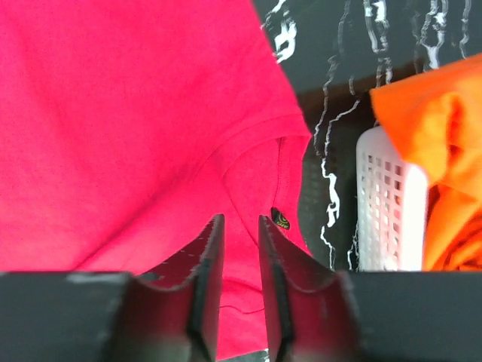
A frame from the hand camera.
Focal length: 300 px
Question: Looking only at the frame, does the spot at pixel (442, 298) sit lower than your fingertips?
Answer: Yes.

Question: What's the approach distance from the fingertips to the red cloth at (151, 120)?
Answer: 9 centimetres from the fingertips.

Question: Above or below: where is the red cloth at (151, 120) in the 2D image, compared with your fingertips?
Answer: The red cloth at (151, 120) appears above the fingertips in the 2D image.

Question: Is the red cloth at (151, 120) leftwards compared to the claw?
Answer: yes

